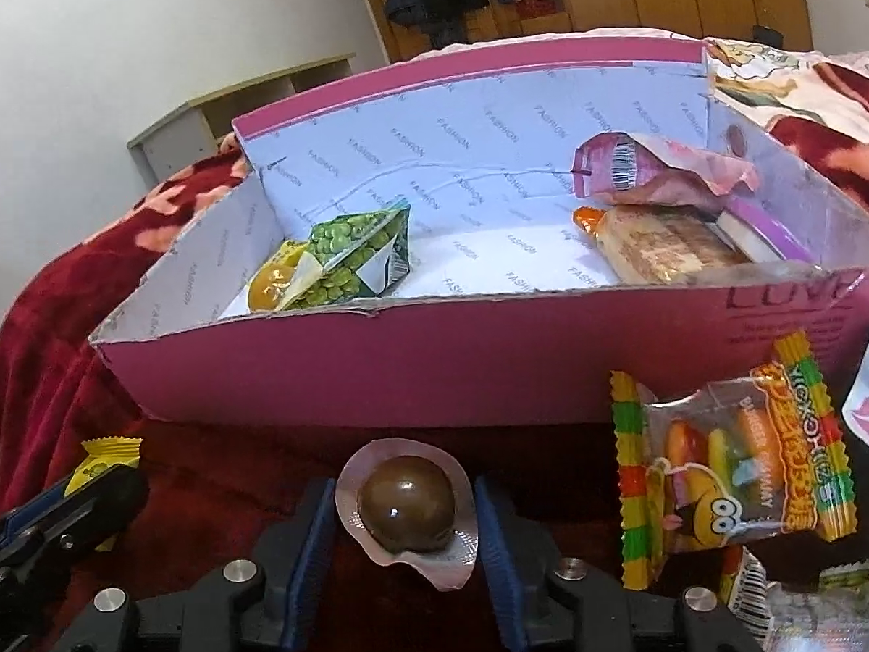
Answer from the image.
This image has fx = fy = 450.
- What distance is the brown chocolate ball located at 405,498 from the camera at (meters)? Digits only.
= 0.107
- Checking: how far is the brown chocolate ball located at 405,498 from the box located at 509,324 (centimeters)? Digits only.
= 4.8
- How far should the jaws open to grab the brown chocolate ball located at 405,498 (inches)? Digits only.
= 1.0
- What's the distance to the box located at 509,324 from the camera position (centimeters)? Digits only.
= 9.6
